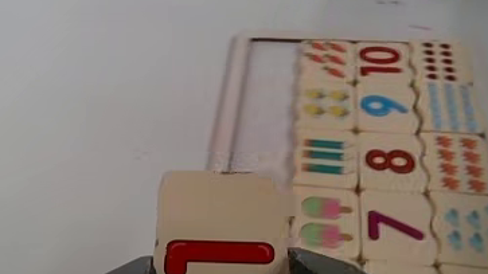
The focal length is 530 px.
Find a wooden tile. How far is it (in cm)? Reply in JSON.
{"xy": [394, 216], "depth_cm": 21.2}
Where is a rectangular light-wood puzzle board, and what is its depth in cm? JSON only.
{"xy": [379, 134], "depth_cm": 24.1}
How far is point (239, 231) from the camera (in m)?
0.100
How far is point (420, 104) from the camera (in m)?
0.251
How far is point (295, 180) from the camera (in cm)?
22.9
